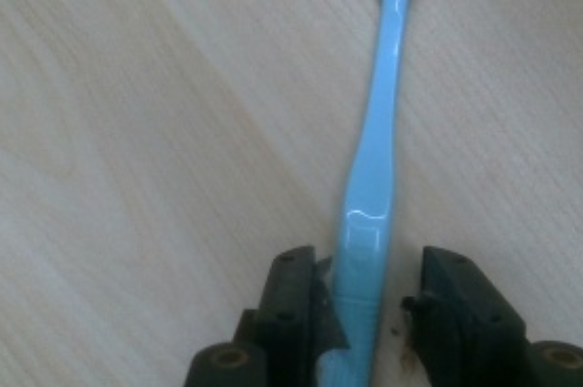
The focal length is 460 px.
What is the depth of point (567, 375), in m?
0.063
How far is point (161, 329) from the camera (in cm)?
12.4
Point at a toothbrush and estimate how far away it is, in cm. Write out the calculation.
Position in the image: (365, 232)
Opposite edges: (338, 249), (386, 256)
Size in the image = sqrt((386 - 338)**2 + (256 - 249)**2) = 49 px
True size ~ 1.2 cm
Distance = focal length * true size / size in the image = 460 * 1.2 / 49 = 11.3 cm
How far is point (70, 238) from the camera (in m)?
0.124
